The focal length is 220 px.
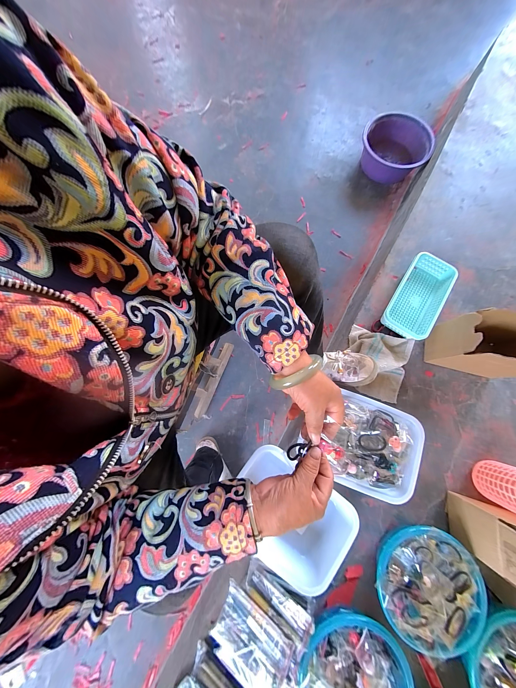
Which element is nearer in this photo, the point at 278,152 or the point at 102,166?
the point at 102,166

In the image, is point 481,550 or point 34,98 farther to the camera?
point 481,550

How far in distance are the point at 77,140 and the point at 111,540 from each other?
0.369m

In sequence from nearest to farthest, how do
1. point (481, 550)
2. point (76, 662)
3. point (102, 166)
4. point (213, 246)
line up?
point (102, 166)
point (213, 246)
point (481, 550)
point (76, 662)

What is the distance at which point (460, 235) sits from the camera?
0.723 metres

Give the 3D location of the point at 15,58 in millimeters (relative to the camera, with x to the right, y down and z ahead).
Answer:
(-110, -130, 98)

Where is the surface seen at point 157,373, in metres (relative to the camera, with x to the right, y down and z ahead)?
(-0.109, 0.031, 0.235)

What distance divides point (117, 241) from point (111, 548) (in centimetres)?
32.4

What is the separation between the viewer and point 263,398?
80.4 cm

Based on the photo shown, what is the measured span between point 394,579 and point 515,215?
1.156 metres

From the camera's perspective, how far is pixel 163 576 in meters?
0.238

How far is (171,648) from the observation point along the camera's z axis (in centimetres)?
66.8

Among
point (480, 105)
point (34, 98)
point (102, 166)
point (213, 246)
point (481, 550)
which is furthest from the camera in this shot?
point (480, 105)

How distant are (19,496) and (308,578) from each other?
63.5 cm

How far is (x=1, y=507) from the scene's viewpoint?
10.7 cm

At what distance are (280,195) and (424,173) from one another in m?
0.573

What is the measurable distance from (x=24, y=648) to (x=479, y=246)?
1.208 metres

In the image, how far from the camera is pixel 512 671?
43.5cm

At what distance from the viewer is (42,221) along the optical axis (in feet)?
0.429

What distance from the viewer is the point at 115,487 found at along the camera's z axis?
234 mm

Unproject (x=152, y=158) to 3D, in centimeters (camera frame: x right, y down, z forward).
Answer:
(-9.0, -15.7, 18.3)

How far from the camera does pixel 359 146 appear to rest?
1003mm

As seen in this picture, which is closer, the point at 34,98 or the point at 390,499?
the point at 34,98
